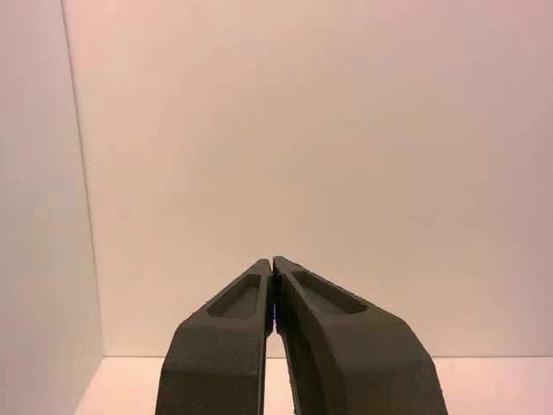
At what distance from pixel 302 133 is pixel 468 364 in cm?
48.3

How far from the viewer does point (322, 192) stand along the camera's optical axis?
1.840 feet

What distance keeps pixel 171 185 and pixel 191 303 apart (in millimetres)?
198

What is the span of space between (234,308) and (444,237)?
563 millimetres

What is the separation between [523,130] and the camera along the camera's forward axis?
0.552 metres

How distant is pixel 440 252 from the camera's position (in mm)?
597

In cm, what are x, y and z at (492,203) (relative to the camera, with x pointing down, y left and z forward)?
(-0.6, -31.8, 57.9)

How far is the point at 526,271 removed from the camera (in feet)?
2.013

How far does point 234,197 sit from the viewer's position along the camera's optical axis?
55.6 cm

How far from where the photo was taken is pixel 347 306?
0.096m

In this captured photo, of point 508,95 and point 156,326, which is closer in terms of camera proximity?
point 508,95

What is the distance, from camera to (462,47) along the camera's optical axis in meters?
0.517

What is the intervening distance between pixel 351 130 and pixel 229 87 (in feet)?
0.591

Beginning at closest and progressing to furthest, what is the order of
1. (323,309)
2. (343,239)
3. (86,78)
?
1. (323,309)
2. (86,78)
3. (343,239)

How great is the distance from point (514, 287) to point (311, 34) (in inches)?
19.73

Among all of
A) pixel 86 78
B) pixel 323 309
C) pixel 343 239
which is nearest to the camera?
pixel 323 309

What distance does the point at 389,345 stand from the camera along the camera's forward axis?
7.7 centimetres

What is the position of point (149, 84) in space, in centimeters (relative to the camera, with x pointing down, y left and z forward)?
(-17.1, 17.7, 50.6)

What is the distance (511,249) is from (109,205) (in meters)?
0.618

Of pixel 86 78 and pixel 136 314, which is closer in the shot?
pixel 86 78

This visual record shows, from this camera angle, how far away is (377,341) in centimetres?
7.8

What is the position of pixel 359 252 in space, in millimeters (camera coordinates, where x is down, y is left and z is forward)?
(70, -127, 590)

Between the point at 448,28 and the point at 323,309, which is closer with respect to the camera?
the point at 323,309
